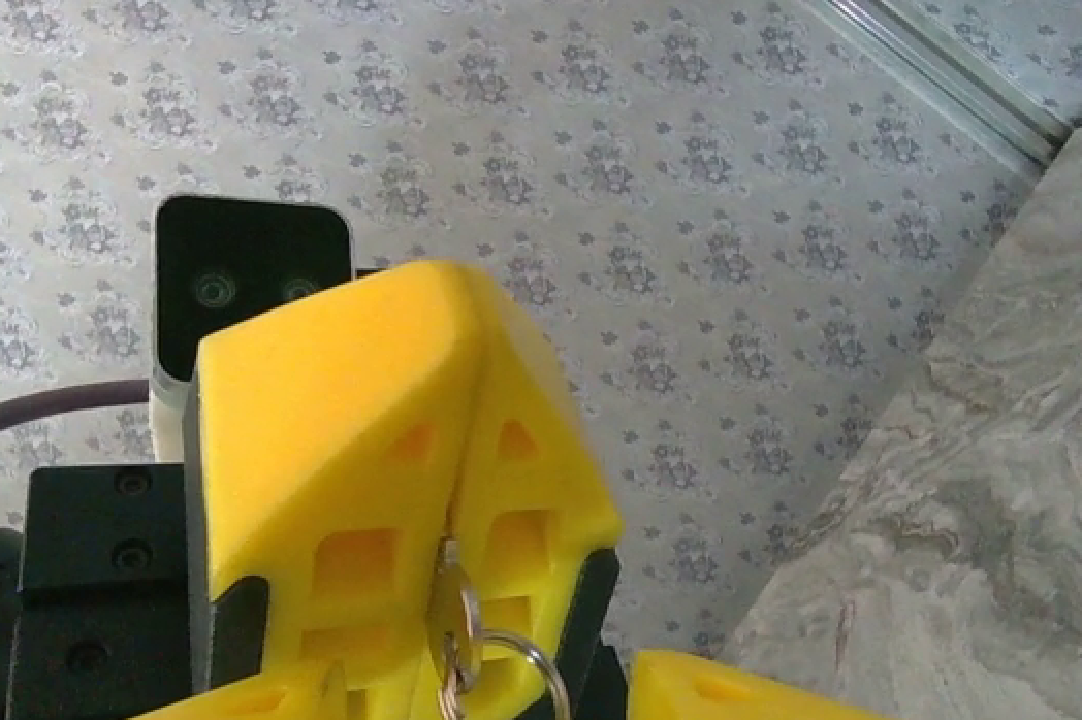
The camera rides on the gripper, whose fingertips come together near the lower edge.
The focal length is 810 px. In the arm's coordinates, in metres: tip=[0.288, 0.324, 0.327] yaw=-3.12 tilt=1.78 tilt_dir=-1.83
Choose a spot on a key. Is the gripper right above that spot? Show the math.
Key: at (447, 611)
Going straight down, the gripper lands at: (488, 693)
Error right in the picture ≈ 0.004 m
Error up in the picture ≈ 0.001 m
Picture right, in the arm's axes = (cos(yaw), sin(yaw)) = (cos(-3.12), sin(-3.12)) = (-1.000, -0.022)
Picture up, in the arm's axes = (-sin(yaw), cos(yaw)) = (0.022, -1.000)
Move = error right × picture right + error up × picture up = 0.004 × (-1.000, -0.022) + 0.001 × (0.022, -1.000) = (-0.004, -0.001) m
Target = tip + move = (0.288, 0.324) + (-0.004, -0.001) = (0.284, 0.323) m
Length of the move = √((-0.004)² + (-0.001)²) = 0.004 m
Lined up (within 0.02 m)? 0.004 < 0.02, so yes
